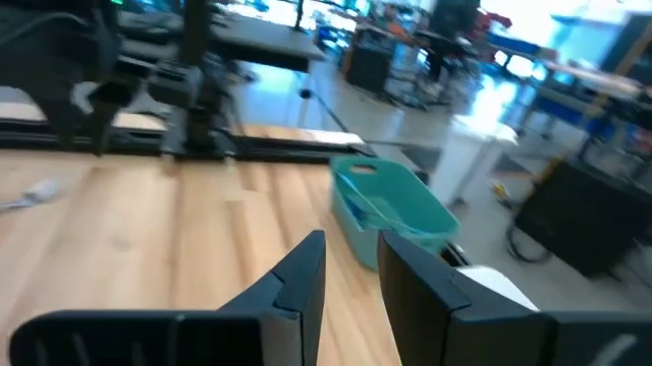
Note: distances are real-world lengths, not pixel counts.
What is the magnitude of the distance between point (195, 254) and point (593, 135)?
3655mm

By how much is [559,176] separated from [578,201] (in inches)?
7.10

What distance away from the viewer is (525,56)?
4.050m

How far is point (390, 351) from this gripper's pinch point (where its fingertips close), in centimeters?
30.6

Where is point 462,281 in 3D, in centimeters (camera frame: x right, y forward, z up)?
(3.0, 7.0, -2.1)

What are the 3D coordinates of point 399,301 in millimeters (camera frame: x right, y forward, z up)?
(19, 84, -30)

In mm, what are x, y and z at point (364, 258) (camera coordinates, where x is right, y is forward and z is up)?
(57, 459, -103)

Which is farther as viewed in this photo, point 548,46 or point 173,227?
point 548,46

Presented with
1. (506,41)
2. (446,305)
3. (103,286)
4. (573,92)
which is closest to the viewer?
(446,305)

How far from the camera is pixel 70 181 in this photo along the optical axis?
18.69 inches

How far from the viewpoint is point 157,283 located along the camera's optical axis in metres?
0.365

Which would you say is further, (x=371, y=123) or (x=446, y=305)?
(x=371, y=123)

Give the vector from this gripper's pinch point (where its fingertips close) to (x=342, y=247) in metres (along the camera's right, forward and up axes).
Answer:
(0.018, 0.380, -0.074)

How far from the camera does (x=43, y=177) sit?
469 mm

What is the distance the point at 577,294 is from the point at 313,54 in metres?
1.985

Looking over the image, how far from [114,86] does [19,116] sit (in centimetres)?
44.9

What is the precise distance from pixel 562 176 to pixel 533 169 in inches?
63.81

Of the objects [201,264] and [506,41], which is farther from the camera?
[506,41]

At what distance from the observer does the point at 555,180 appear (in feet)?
6.740

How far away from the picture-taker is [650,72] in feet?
6.946

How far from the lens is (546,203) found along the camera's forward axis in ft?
6.895

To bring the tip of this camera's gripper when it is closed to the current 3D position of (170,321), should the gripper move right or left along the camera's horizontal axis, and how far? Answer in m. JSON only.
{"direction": "left", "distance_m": 0.027}

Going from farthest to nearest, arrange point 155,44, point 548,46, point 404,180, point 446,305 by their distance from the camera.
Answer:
point 548,46
point 155,44
point 404,180
point 446,305

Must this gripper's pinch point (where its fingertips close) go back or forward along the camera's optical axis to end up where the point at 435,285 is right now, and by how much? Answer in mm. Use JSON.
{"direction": "back", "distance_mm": 41}

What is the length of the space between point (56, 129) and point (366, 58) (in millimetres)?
4616

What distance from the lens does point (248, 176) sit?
23.54 inches

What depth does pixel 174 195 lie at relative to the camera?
0.502 meters
